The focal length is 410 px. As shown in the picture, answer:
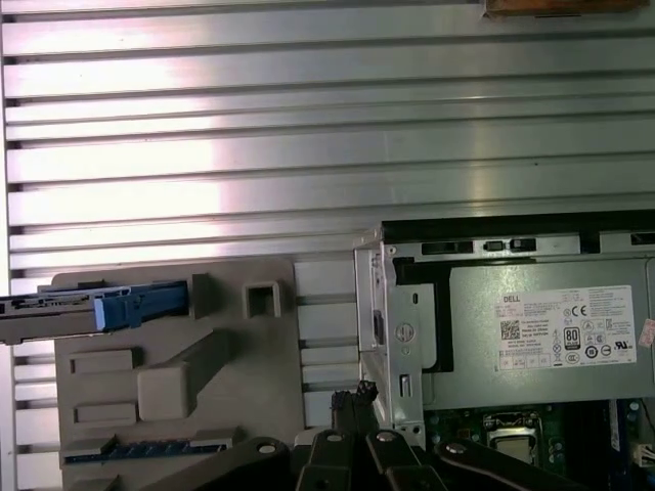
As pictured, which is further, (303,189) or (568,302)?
(303,189)

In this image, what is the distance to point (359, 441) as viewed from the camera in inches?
4.81

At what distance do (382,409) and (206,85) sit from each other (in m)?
0.32

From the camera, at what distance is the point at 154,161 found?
1.224 feet

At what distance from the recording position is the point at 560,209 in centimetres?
38.1

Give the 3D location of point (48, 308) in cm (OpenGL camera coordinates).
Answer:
(-15.0, -3.1, -21.6)

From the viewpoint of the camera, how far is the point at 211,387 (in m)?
0.36

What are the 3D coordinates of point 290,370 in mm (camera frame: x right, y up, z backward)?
(-34, -109, -365)

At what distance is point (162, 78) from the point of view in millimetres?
375

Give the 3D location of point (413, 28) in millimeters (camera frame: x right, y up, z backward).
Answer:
(82, 211, -381)

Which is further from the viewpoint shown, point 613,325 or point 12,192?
point 12,192

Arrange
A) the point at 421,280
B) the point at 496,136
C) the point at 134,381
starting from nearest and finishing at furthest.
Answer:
the point at 421,280 < the point at 134,381 < the point at 496,136

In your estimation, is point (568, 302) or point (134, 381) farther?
point (134, 381)

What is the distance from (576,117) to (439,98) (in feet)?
0.44

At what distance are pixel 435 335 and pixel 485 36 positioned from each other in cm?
32.0

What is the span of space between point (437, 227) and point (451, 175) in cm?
19.2

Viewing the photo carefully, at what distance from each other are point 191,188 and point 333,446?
31.5 centimetres

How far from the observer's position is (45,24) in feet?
1.23

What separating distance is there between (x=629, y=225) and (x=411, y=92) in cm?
23.2

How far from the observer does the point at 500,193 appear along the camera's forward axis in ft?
1.25

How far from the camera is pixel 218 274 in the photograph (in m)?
0.37

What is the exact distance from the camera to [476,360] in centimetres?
21.6

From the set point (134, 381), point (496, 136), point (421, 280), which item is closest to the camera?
point (421, 280)
